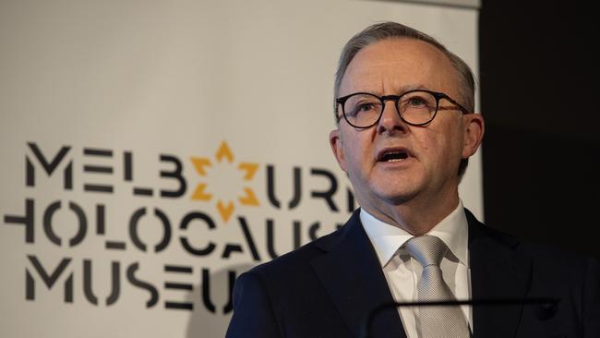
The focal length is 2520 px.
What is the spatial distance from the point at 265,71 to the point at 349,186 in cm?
45

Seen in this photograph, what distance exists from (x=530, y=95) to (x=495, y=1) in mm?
400

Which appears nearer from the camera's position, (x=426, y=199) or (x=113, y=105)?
(x=426, y=199)

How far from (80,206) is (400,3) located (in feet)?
5.12

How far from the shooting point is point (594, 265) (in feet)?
18.8

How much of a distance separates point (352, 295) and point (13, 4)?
1.94 meters

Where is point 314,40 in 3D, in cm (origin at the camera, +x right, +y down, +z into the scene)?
(4, -39, 768)

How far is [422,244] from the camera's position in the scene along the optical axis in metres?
5.69

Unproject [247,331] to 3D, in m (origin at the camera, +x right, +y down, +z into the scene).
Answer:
(-0.11, 0.35, 5.34)

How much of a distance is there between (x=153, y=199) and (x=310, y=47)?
0.87 metres

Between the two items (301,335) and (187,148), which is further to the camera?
(187,148)

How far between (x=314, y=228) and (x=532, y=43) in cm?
254

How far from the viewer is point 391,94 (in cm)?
584

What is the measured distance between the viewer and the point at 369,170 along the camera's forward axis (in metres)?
5.76

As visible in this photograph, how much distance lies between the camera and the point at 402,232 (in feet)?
19.1

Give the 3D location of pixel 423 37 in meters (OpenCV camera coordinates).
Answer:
(0.30, -0.32, 6.15)

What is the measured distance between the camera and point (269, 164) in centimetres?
738

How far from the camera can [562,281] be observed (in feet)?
18.5

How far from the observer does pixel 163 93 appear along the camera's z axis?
7.22 m

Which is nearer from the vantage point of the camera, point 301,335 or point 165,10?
point 301,335

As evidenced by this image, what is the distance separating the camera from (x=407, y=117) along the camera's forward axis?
19.0 feet
